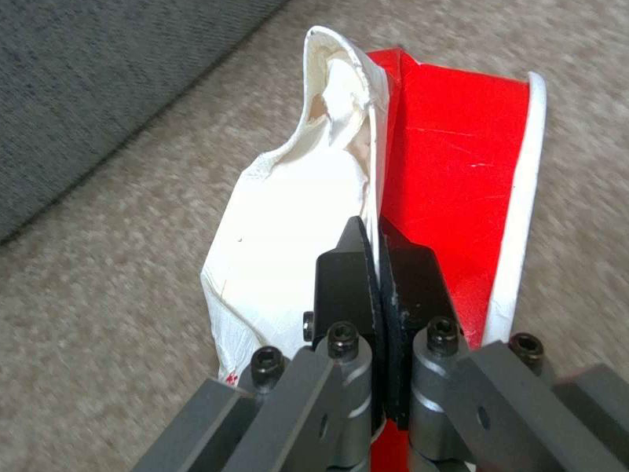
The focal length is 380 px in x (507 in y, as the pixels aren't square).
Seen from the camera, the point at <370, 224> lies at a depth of 13 centimetres.
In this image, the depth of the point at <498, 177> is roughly 15 centimetres.
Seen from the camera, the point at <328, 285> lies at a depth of 11 centimetres.
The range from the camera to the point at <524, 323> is 13 centimetres.
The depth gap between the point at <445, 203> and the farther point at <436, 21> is 3 centimetres.
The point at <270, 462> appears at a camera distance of 6 centimetres.
